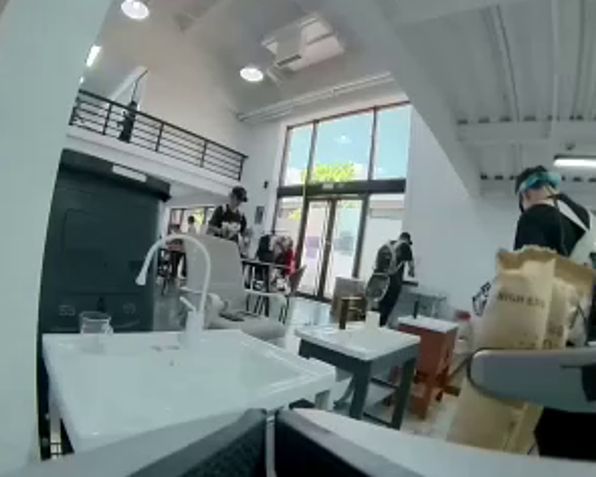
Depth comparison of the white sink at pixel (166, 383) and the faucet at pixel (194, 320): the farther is the faucet.
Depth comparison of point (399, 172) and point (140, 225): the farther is point (399, 172).
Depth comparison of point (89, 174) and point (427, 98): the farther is point (427, 98).
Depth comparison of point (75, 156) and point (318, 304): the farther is point (318, 304).
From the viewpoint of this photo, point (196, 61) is 235 inches away.
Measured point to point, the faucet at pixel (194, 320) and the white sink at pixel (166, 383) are 11 inches apart.
